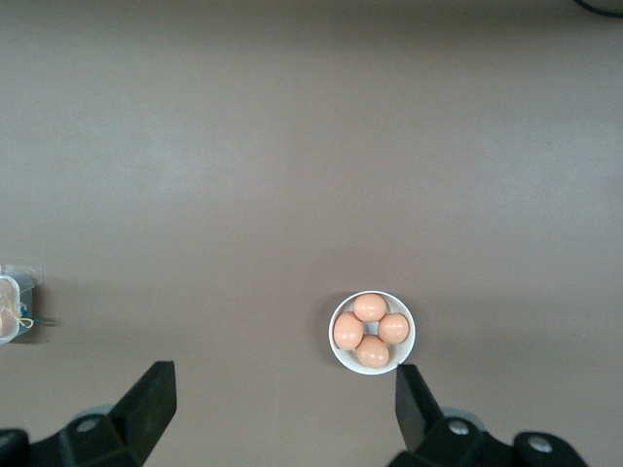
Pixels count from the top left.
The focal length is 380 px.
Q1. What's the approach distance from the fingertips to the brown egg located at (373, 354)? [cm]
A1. 33.0 centimetres

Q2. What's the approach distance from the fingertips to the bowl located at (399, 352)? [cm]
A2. 34.2 centimetres

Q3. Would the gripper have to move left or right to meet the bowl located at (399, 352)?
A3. right

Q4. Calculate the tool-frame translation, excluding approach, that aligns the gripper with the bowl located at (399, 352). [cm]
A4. 13.3 centimetres right and 14.4 centimetres down

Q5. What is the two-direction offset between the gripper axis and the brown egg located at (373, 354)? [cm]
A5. 9.4 centimetres right and 14.1 centimetres down

